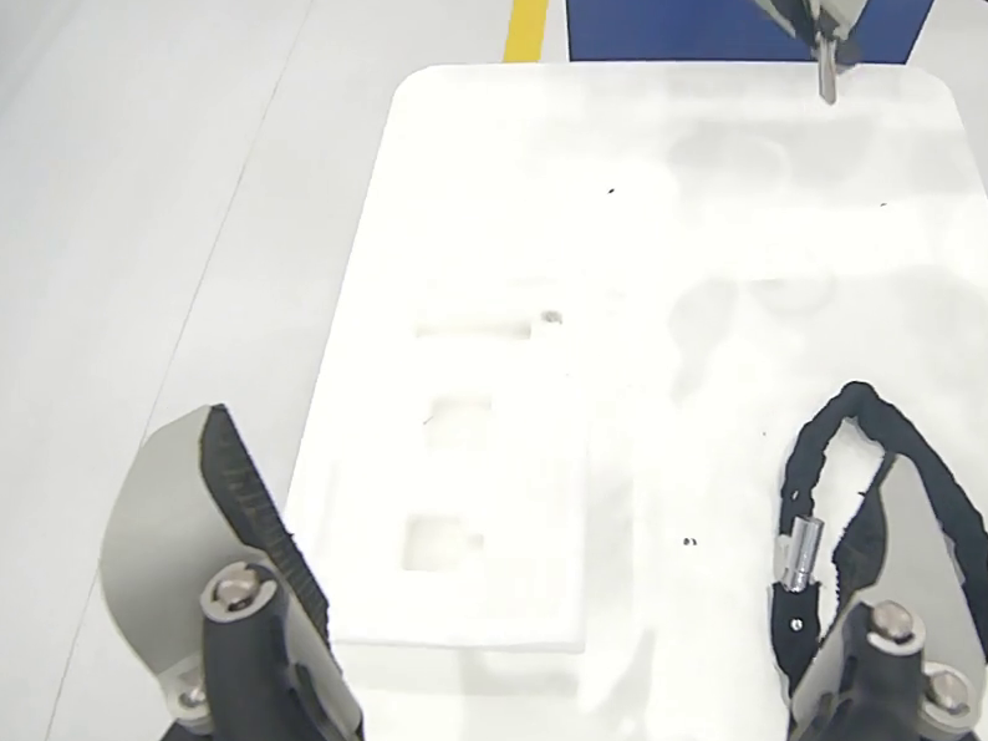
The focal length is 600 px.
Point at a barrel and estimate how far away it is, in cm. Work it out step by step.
Position in the image: (799, 558)
Edges: (787, 589), (804, 517)
Apparent size = sqrt((804 - 787)**2 + (589 - 517)**2) = 74 px
Actual size ~ 4.8 cm
Distance = focal length * actual size / apparent size = 600 * 4.8 / 74 = 38.9 cm
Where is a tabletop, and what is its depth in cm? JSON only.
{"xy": [805, 259], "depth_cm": 52.7}
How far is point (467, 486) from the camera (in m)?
0.42
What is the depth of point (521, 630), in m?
0.37
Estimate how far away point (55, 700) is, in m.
0.96
